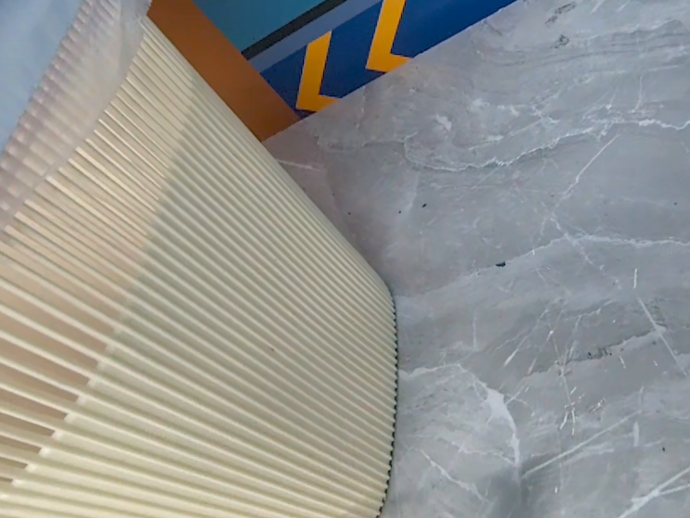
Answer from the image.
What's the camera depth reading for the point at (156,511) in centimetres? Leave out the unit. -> 27.4
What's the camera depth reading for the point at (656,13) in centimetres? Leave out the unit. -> 41.7
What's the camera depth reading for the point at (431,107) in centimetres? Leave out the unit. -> 52.1
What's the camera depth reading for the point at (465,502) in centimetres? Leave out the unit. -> 34.3
